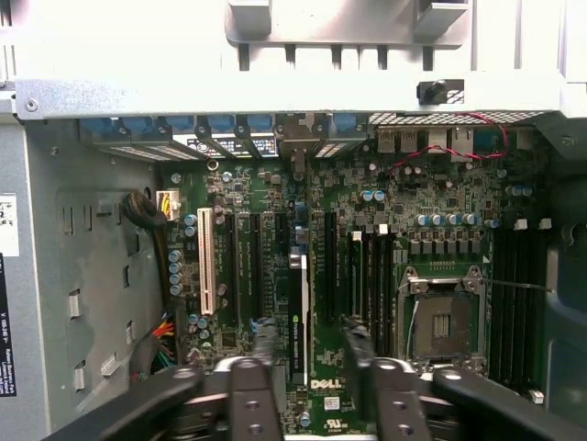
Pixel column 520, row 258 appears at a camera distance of 31 centimetres.
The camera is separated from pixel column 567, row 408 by 29 centimetres.
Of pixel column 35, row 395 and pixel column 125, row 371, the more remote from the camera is pixel column 125, row 371.
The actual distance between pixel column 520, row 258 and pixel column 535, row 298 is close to 4 centimetres.
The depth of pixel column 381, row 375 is 10 centimetres.
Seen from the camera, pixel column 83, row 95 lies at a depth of 14 centimetres.
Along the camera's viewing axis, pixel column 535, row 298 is 31 centimetres out.
